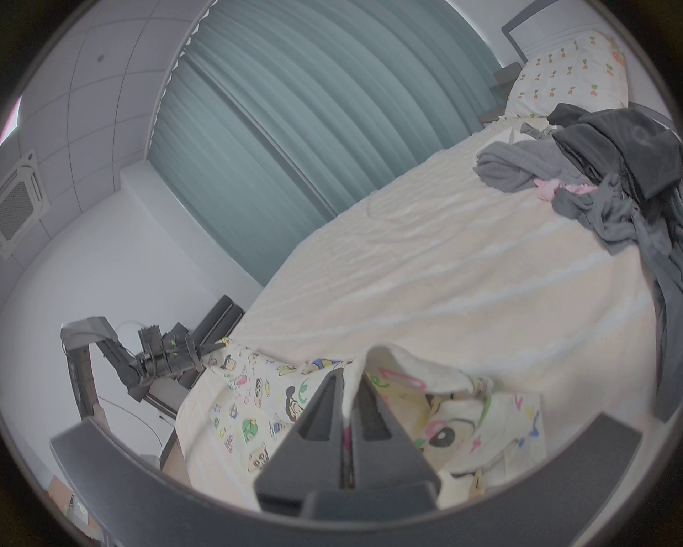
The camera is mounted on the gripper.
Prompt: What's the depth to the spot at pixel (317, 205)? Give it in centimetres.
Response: 153.3 cm.

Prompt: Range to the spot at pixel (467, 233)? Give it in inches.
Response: 10.3 in.

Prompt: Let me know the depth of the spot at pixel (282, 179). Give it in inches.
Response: 57.1 in.

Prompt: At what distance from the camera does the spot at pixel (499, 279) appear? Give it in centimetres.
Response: 17.2 cm.

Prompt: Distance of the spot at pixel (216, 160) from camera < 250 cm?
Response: Yep.

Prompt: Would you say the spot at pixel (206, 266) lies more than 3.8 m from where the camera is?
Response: Nope.

